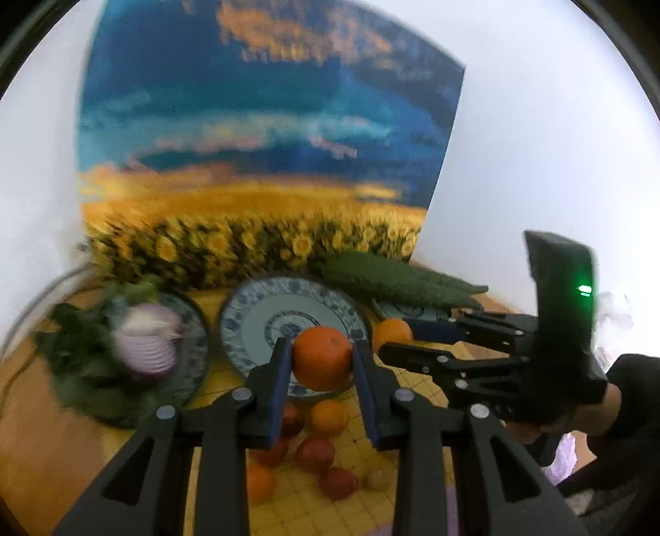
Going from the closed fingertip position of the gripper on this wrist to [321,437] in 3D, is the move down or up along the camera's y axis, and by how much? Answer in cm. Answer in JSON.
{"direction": "down", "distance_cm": 9.7}

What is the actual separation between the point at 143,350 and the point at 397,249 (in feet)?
1.277

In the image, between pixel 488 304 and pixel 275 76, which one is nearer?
pixel 275 76

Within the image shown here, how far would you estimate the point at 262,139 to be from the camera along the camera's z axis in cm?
22.9

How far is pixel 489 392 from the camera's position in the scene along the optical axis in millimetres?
108

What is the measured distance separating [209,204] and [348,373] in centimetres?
22.5

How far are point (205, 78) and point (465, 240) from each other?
476mm

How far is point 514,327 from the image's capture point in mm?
165

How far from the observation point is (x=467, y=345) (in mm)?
339

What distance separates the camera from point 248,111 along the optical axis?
8.04 inches

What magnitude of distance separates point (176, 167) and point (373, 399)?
0.258 m

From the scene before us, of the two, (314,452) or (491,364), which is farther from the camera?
(314,452)

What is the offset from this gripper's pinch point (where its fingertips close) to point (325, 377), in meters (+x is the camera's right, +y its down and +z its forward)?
(0.003, 0.011, -0.015)

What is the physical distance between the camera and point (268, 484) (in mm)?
139

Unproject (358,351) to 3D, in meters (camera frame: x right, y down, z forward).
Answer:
(0.018, 0.032, 0.112)

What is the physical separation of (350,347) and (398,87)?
0.314m

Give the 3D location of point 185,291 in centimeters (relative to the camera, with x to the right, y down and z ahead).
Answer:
(-17.2, 1.3, 29.2)

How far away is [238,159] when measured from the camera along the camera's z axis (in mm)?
232

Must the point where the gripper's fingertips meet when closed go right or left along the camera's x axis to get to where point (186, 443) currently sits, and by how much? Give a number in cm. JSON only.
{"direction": "left", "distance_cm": 4.2}

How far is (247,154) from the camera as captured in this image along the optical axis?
233 mm

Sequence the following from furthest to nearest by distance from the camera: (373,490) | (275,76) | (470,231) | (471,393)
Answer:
(470,231) → (275,76) → (373,490) → (471,393)

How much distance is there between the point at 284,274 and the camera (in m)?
0.331

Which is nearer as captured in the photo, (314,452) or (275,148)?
(314,452)

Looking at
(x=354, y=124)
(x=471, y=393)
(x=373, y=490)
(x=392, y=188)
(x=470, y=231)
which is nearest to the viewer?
(x=471, y=393)

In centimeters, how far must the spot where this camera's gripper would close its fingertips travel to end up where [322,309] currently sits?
18.6

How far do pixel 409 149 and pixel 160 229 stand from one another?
33.6 cm

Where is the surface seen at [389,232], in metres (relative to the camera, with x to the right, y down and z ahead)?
(0.112, -0.078, 0.385)
